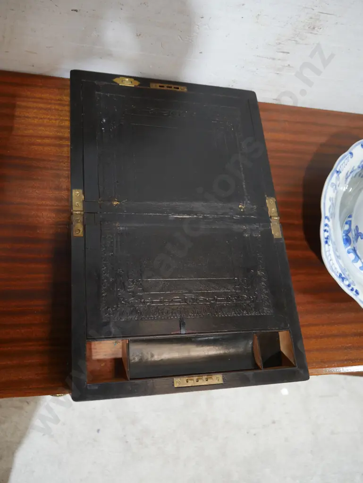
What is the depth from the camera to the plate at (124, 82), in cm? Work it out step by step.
Edge pixels: (112, 80), (139, 82)
Real size across the view ≈ 4.4 cm
Size in the image = sqrt((139 - 112)^2 + (82 - 80)^2) = 27 px
Focal length ≈ 420 px
Distance from the camera = focal length * real size / size in the image = 420 * 4.4 / 27 = 68.4 cm
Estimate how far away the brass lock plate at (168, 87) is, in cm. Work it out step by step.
Edge pixels: (149, 84), (187, 89)
Real size across the view ≈ 6.3 cm
Size in the image = sqrt((187 - 149)^2 + (89 - 84)^2) = 38 px
Distance from the camera = focal length * real size / size in the image = 420 * 6.3 / 38 = 69.6 cm
